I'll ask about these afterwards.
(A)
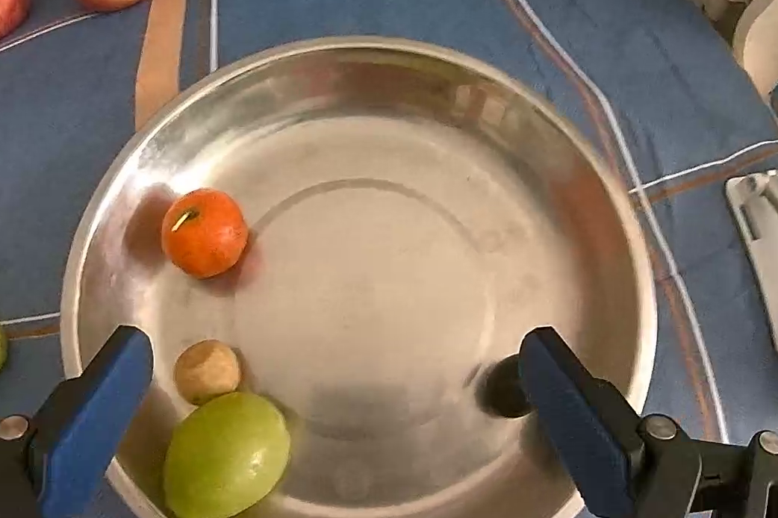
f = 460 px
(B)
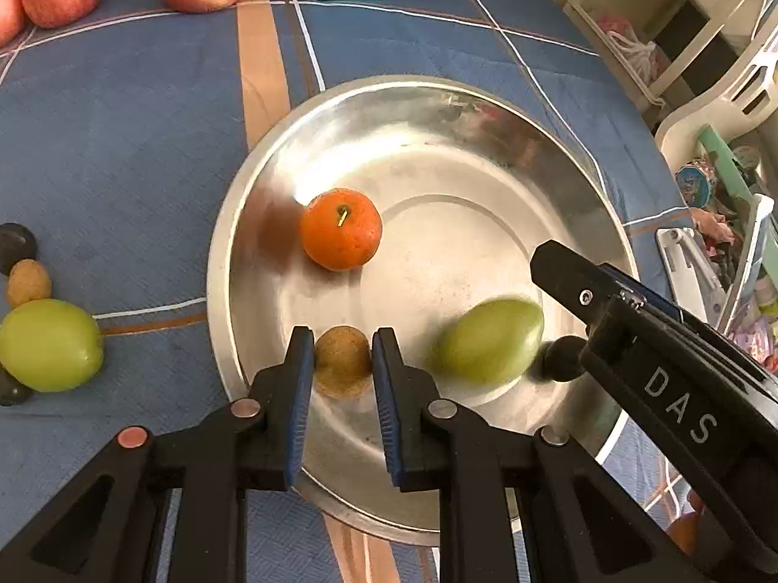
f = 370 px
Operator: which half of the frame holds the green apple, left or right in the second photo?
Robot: Left
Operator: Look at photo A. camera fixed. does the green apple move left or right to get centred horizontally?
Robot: Right
